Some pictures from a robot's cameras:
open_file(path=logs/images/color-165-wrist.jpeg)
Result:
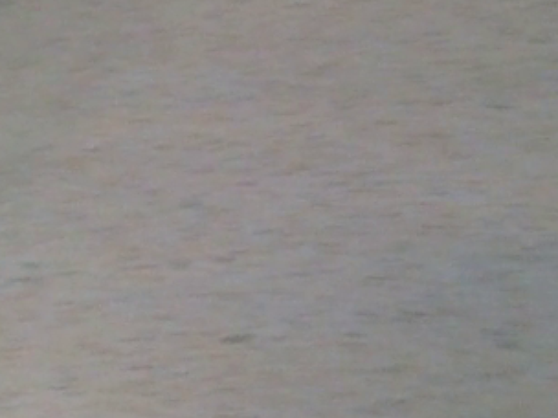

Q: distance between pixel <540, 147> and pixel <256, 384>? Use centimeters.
15.7 cm
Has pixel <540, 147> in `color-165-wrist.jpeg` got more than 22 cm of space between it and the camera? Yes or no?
yes
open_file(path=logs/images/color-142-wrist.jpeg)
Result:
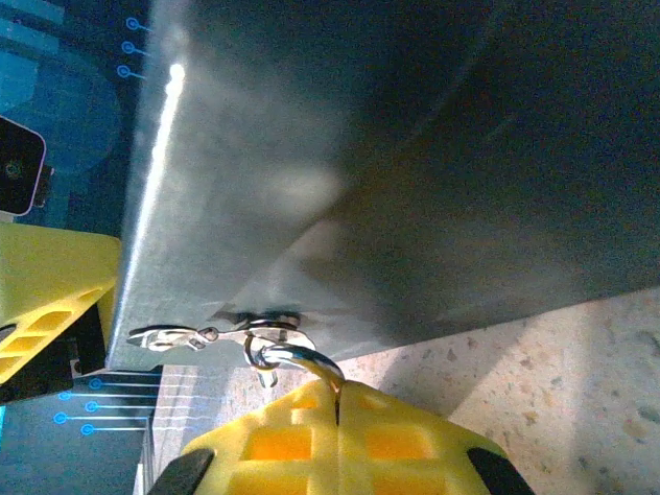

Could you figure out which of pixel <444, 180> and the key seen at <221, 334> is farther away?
the key seen at <221, 334>
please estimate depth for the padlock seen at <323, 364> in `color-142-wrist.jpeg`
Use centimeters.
8.8 cm
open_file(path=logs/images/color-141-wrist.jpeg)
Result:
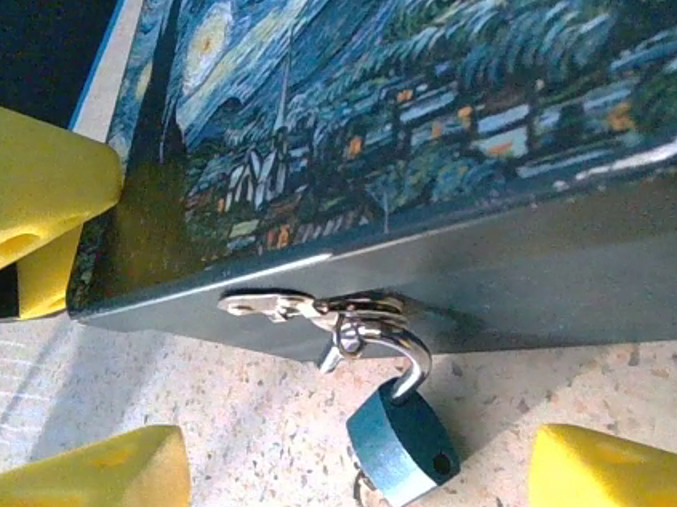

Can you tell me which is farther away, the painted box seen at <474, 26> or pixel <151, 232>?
pixel <151, 232>
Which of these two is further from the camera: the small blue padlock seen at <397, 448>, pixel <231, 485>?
pixel <231, 485>
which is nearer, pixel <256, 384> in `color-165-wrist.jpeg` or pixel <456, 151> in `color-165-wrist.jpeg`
pixel <256, 384> in `color-165-wrist.jpeg`
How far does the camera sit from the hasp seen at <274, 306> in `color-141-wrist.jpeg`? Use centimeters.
10.9 cm
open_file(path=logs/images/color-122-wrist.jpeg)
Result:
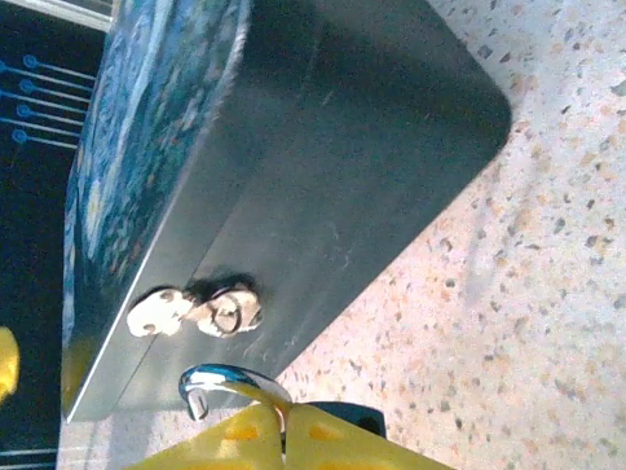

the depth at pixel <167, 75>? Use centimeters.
12.0 cm
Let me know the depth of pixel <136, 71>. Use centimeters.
14.9 cm
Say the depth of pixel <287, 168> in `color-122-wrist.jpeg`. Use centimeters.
11.5 cm
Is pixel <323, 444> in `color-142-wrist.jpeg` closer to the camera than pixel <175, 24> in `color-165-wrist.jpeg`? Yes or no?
yes
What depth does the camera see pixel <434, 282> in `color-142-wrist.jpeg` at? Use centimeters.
6.9 cm
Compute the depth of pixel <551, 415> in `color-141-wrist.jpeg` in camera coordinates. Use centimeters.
13.3 cm
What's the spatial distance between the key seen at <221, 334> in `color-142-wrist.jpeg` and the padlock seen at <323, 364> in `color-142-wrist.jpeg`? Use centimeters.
3.0 cm
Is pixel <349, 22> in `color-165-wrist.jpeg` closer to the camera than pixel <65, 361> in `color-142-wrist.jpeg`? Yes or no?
no
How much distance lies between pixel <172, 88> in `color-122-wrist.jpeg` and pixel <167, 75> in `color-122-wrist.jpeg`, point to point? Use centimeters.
0.7 cm
